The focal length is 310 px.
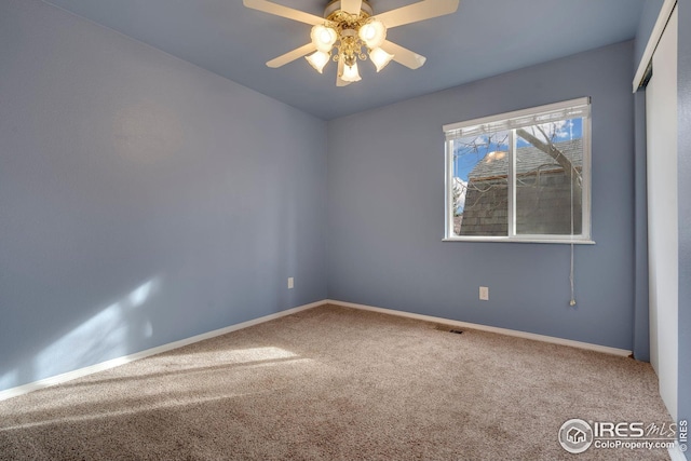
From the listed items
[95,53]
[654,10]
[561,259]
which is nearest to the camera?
[654,10]

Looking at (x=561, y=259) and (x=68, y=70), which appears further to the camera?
(x=561, y=259)

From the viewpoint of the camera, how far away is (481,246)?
9.80 feet

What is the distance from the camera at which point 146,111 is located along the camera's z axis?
7.86 feet

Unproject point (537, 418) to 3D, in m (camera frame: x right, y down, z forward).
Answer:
(0.97, 0.95, 1.58)

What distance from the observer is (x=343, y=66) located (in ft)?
6.64

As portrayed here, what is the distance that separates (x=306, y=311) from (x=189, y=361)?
4.99ft

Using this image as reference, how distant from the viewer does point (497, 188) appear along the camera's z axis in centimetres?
300

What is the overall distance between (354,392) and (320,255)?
2306mm

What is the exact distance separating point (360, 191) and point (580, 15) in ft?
7.94

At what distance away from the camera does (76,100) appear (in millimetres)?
2053

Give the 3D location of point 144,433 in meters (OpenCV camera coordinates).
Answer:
(-0.95, 0.96, 1.49)

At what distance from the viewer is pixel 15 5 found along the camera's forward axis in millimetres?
1823

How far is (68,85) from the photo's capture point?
79.4 inches

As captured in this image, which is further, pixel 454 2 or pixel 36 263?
pixel 36 263

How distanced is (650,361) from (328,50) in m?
2.95

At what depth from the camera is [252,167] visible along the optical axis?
126 inches

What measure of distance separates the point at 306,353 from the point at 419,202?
191cm

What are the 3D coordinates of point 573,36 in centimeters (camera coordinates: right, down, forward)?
(165, -140, 226)

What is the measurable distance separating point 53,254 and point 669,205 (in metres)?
3.49

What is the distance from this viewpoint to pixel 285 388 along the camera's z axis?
1.91 metres

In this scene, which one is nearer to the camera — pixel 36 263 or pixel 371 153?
pixel 36 263

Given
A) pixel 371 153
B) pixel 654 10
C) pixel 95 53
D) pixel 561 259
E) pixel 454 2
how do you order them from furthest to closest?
pixel 371 153, pixel 561 259, pixel 95 53, pixel 654 10, pixel 454 2
